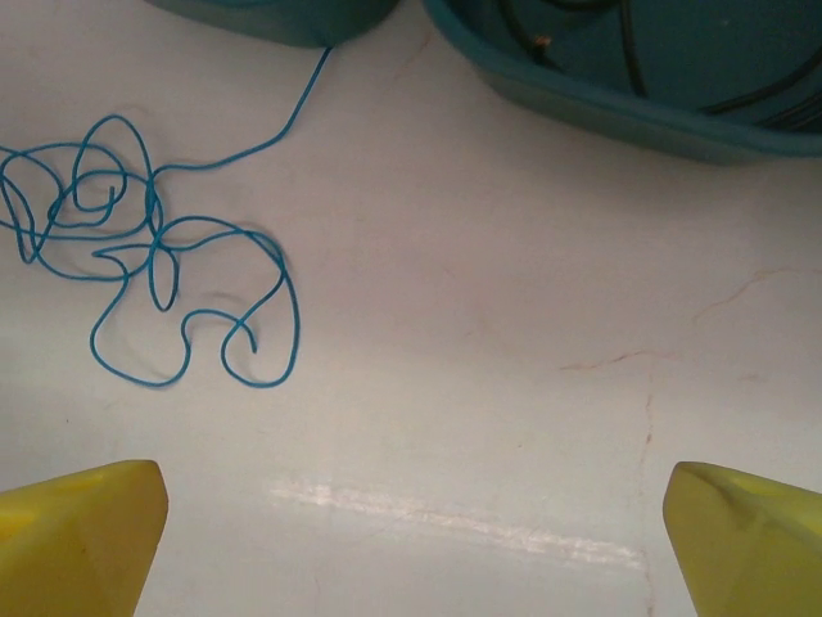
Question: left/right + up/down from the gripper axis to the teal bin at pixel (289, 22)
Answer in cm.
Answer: left: 4.7 centimetres, up: 8.4 centimetres

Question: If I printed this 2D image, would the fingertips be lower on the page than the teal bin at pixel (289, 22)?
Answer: yes

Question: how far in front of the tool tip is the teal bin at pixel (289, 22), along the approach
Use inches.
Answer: 5.7 inches

